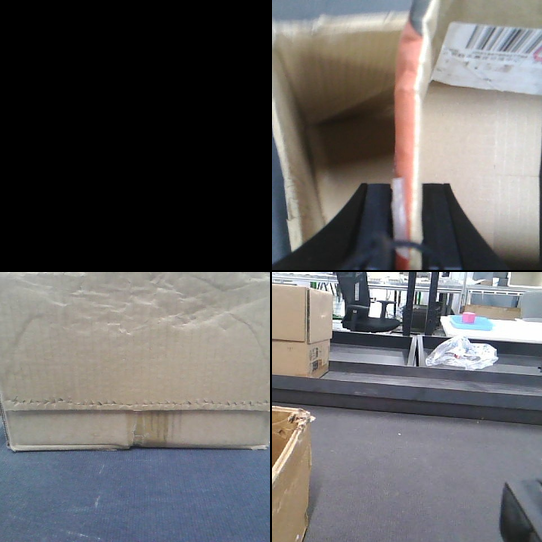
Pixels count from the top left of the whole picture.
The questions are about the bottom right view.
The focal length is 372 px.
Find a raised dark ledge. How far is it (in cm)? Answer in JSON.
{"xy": [432, 387], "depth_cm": 90.5}
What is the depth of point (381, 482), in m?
0.669
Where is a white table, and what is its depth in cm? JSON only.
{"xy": [530, 329], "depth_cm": 218.0}
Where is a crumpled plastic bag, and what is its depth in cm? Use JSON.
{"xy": [463, 353], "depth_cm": 160.5}
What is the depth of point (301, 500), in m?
0.482
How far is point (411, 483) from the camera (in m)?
0.670
